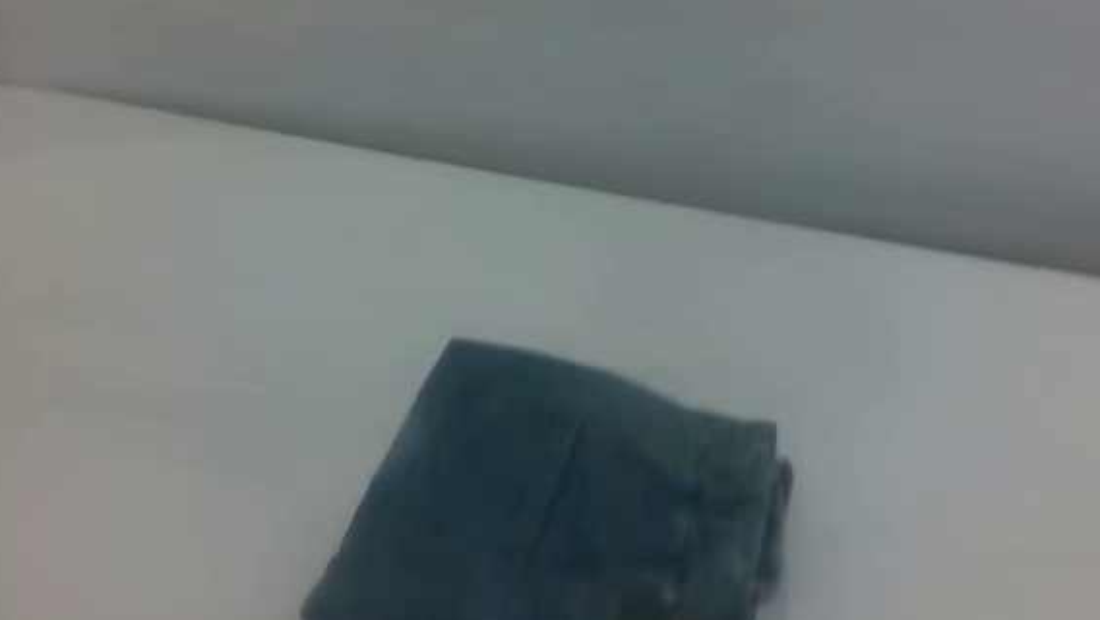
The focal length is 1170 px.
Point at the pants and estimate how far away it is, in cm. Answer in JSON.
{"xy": [523, 520], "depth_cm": 70.9}
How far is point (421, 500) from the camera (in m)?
0.725
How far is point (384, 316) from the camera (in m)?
0.884
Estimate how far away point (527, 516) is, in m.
0.711
